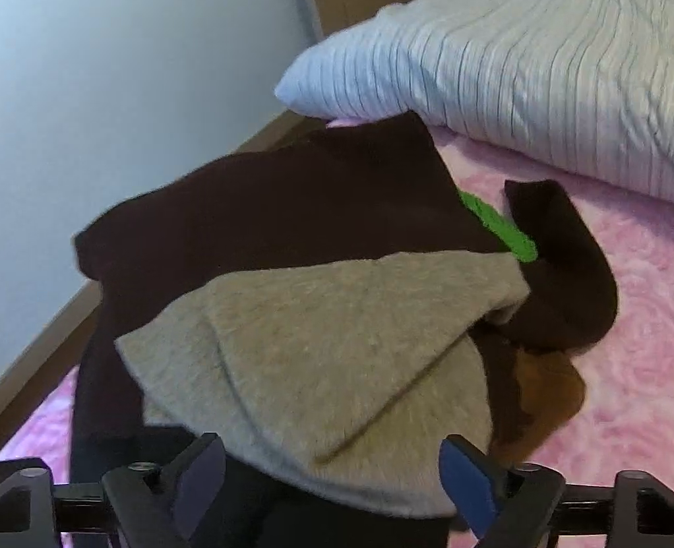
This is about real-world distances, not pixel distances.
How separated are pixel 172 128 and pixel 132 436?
134.2cm

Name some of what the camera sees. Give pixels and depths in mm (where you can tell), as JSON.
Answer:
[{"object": "grey knit garment", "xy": [326, 345]}, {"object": "green scrap", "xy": [498, 223]}, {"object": "striped grey-blue pillow", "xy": [564, 61], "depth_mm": 429}]

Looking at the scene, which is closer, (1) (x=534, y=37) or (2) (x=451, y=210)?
(2) (x=451, y=210)

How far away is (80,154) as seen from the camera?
1210mm

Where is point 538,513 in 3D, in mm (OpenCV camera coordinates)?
(35, 40, 71)

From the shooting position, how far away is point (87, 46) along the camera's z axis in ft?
3.595

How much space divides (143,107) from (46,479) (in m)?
1.434

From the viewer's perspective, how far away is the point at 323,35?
1582mm

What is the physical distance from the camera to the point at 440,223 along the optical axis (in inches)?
13.16

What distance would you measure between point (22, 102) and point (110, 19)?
0.325 metres

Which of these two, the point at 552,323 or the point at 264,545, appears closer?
the point at 264,545

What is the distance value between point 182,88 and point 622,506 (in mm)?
1538

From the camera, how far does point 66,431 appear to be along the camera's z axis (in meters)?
0.379

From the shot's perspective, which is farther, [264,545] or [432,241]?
[432,241]

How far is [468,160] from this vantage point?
530 mm

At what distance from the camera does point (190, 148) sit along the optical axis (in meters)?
1.492

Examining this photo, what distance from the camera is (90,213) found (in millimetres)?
1301

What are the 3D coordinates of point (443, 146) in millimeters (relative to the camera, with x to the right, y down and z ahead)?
(122, -149, 548)
